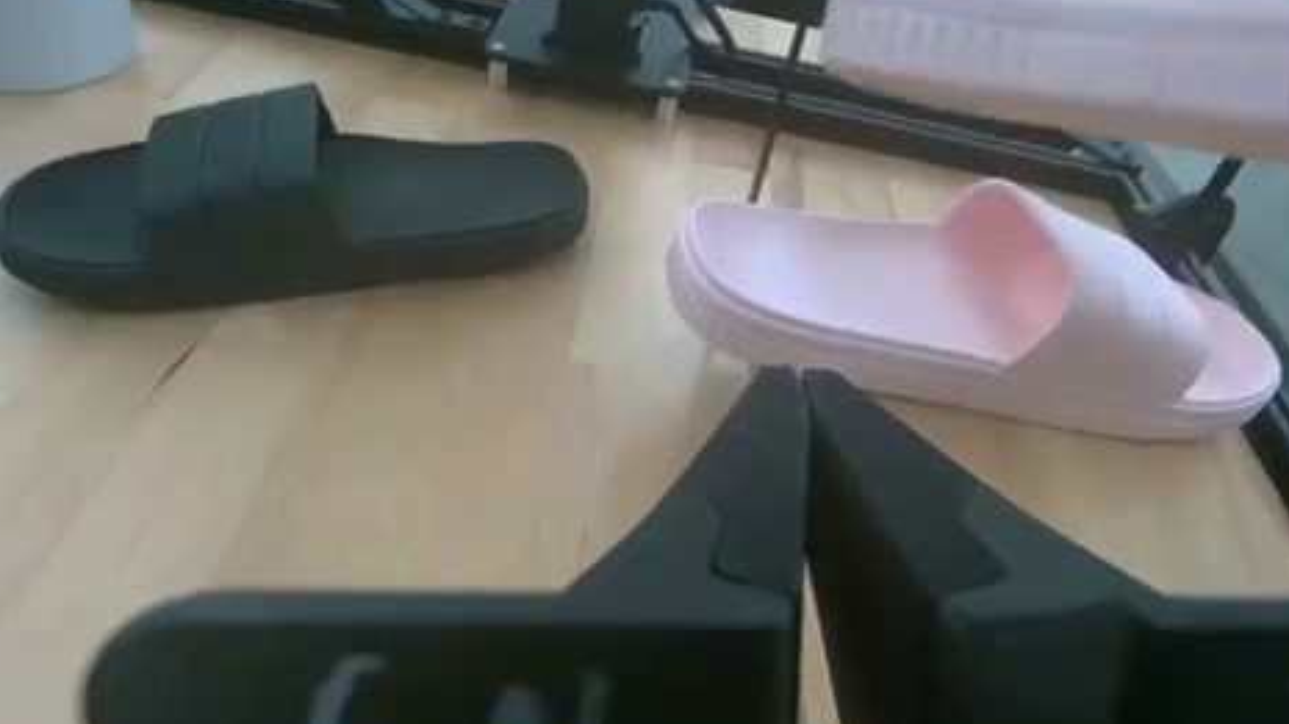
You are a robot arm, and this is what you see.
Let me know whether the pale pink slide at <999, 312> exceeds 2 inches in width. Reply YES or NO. YES
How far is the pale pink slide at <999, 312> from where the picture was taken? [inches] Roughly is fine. The distance from the camera to the pale pink slide at <999, 312> is 14 inches.
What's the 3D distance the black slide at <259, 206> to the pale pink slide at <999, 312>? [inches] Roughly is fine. The straight-line distance between the black slide at <259, 206> and the pale pink slide at <999, 312> is 11 inches.
